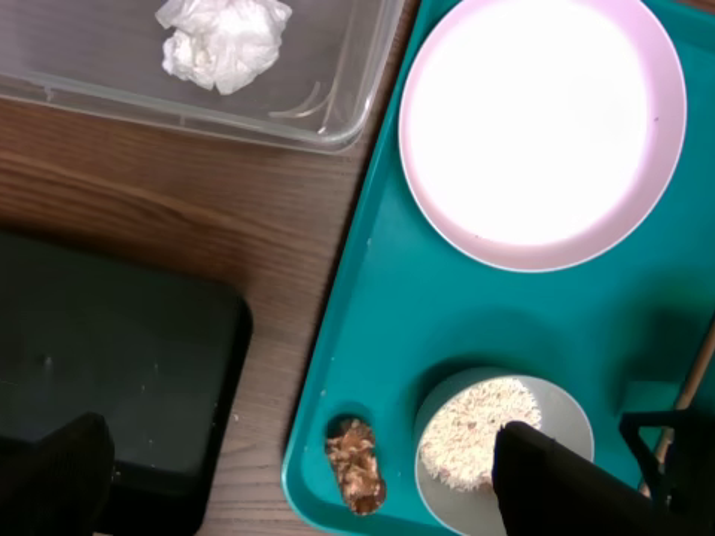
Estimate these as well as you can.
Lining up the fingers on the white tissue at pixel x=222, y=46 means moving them 4.7 centimeters to the left and 6.5 centimeters up.
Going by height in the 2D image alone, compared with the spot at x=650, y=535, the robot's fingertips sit higher.
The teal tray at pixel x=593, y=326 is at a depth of 35.4 centimeters.
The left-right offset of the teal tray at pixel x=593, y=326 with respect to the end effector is 21.3 centimeters to the right.
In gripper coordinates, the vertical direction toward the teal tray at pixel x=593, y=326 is down.
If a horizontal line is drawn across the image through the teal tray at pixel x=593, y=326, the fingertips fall below it.
